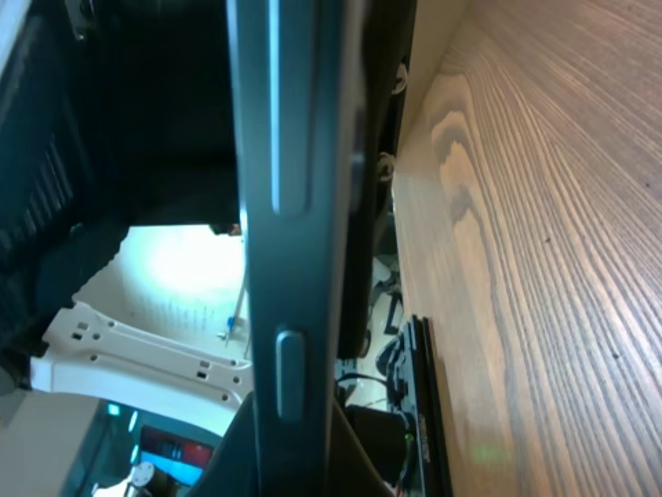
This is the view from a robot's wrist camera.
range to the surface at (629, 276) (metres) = 0.269
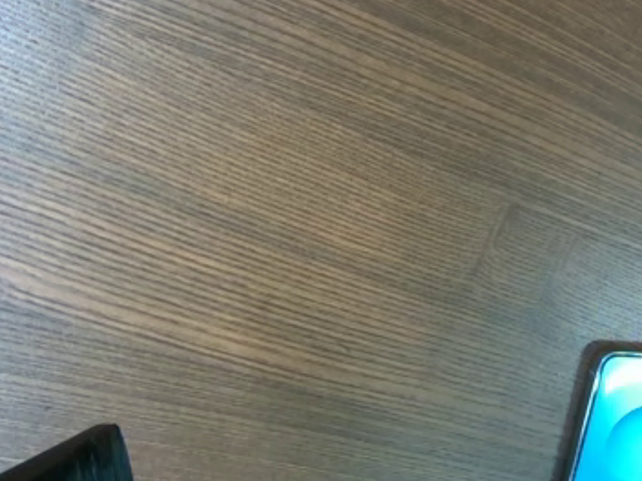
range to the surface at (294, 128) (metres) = 0.222
